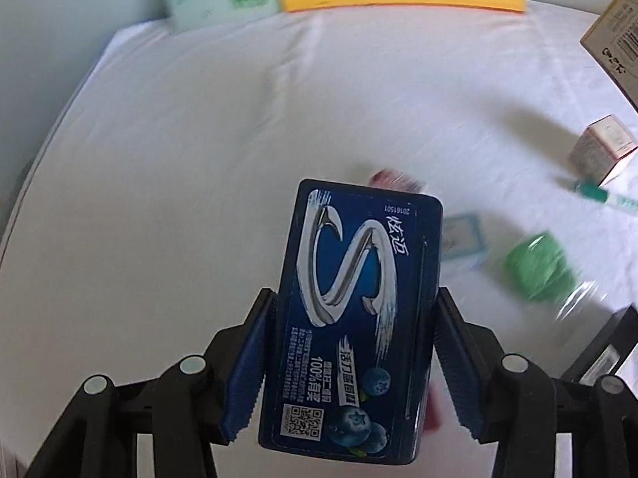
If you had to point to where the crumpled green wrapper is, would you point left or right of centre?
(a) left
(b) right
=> b
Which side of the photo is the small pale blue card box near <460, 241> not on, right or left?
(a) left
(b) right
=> a
